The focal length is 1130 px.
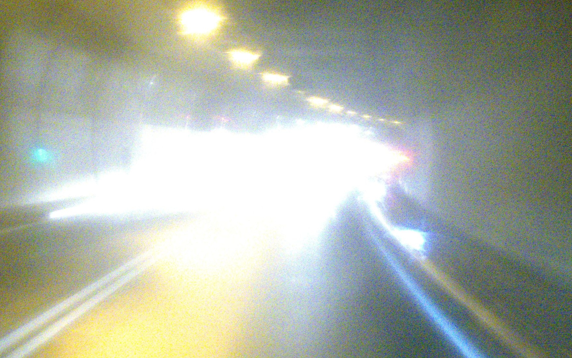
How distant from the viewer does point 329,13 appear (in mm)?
28244

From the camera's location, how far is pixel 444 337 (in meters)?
9.51

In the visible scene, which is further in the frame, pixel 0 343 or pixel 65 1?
pixel 65 1

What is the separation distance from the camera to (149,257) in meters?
16.4

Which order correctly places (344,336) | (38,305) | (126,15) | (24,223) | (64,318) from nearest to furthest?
(344,336) → (64,318) → (38,305) → (24,223) → (126,15)

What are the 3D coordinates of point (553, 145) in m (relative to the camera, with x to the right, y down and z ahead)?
(3.21, -0.40, 13.54)

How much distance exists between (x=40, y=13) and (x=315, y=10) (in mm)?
6606

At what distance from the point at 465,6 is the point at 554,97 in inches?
242

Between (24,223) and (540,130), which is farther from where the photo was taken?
(24,223)

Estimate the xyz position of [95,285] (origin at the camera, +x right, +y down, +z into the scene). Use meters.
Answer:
(-2.12, 1.18, 12.56)

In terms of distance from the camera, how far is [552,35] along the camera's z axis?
45.4 feet

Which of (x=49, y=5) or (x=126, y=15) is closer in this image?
(x=49, y=5)

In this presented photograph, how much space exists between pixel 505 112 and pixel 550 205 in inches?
147

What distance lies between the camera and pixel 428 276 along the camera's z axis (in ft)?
46.3

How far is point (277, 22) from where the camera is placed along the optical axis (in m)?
30.5

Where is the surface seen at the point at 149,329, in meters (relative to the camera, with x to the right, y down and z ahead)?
(-1.13, 1.25, 9.41)

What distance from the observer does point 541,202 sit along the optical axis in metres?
14.1

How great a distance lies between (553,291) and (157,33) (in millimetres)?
23193

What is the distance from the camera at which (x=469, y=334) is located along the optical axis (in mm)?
9395

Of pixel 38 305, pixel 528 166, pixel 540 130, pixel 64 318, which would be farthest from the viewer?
pixel 528 166

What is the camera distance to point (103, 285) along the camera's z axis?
496 inches

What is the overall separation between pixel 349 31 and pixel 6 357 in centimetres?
2502

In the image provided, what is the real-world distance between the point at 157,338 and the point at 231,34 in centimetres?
2319
